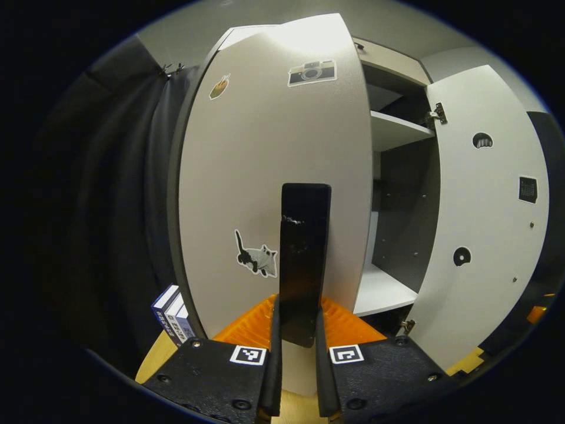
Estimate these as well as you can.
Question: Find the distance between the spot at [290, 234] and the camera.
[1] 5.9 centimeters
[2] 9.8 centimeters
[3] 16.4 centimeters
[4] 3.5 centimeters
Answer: [2]

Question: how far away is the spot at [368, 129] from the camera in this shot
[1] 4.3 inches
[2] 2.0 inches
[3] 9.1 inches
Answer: [1]

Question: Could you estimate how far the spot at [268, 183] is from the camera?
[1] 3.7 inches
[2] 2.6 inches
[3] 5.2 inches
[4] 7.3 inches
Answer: [3]

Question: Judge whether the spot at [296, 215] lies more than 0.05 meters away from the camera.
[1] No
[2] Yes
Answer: [2]

